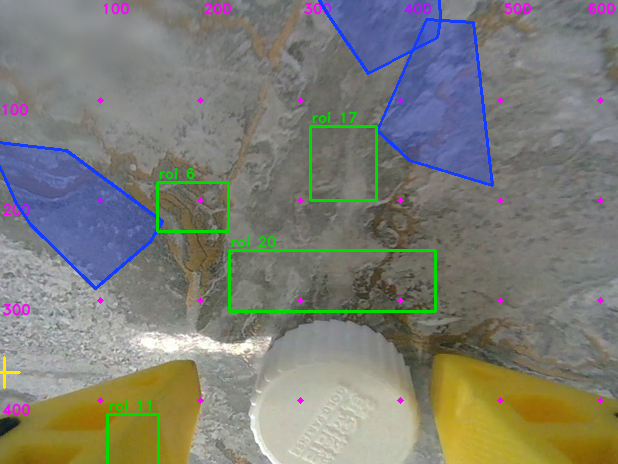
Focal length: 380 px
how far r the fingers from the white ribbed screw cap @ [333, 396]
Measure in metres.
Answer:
0.009 meters
